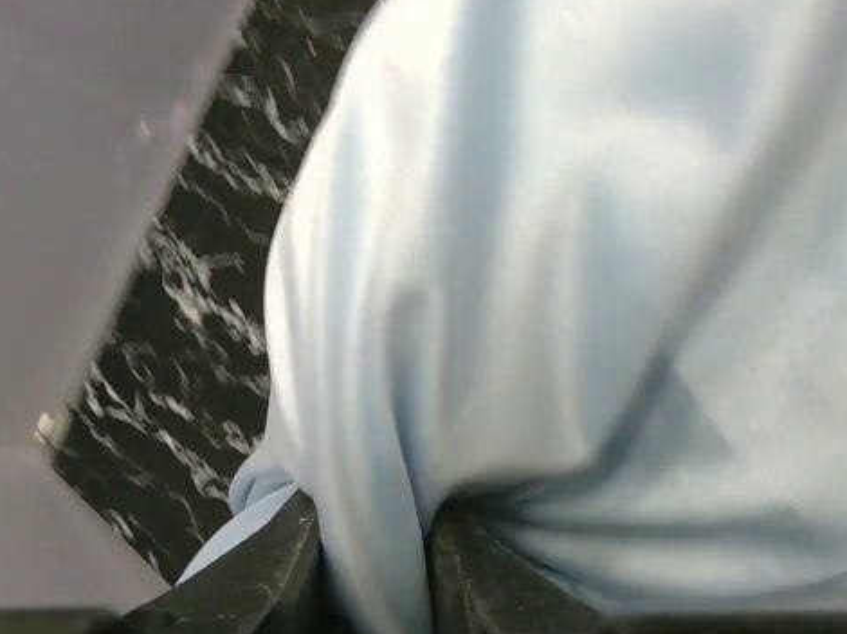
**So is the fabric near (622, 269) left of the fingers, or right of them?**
Right!

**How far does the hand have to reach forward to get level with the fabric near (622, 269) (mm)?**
Something like 29mm.

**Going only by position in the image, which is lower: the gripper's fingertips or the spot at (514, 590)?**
The spot at (514, 590) is lower in the image.

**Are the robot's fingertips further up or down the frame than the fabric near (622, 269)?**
The robot's fingertips are further down in the frame.

